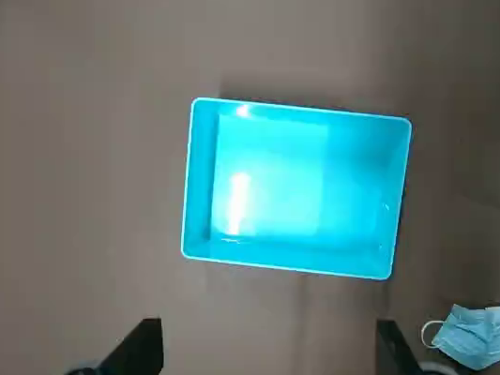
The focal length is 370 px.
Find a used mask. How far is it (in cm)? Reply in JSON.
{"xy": [477, 337], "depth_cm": 64.0}
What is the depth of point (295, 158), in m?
0.619
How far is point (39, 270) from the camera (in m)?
0.648
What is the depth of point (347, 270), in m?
0.540
